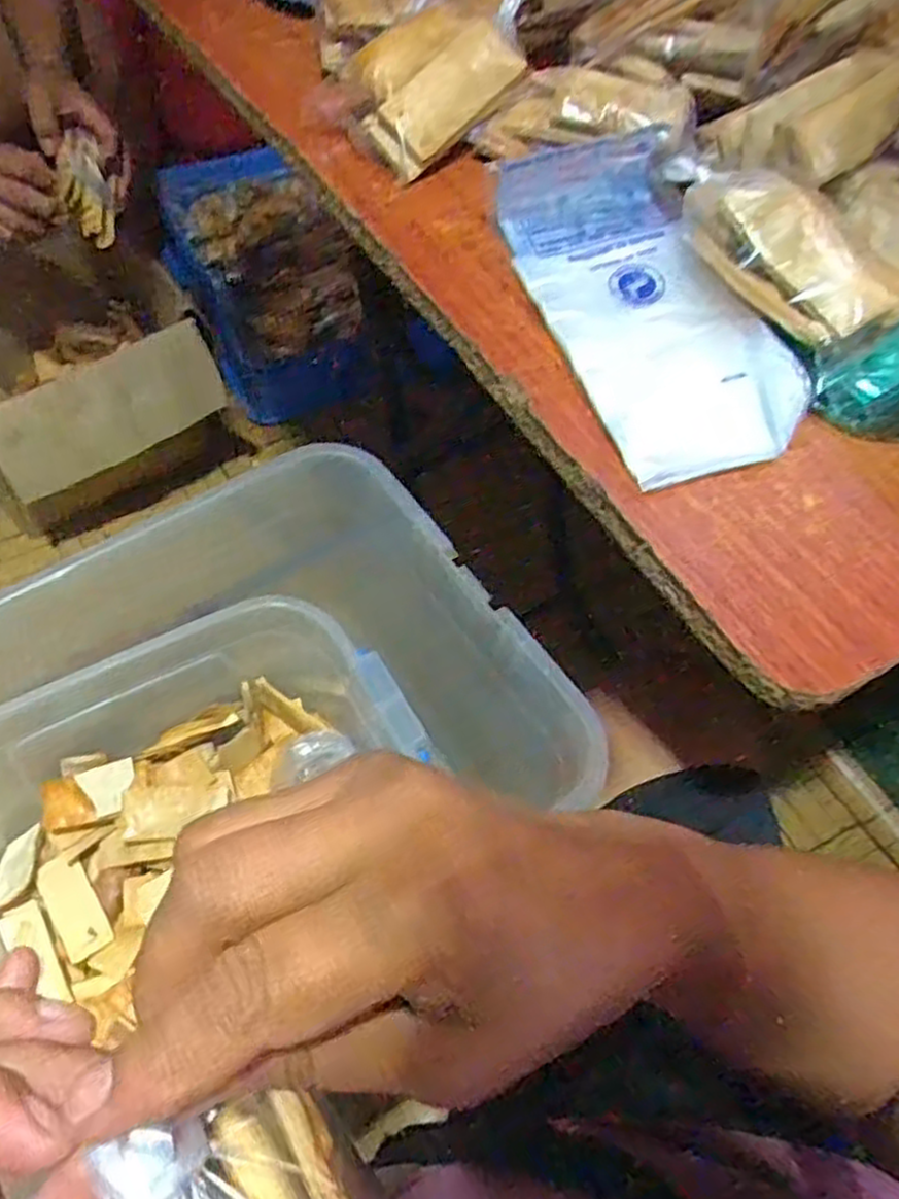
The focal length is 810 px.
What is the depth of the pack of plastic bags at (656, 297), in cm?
41.4
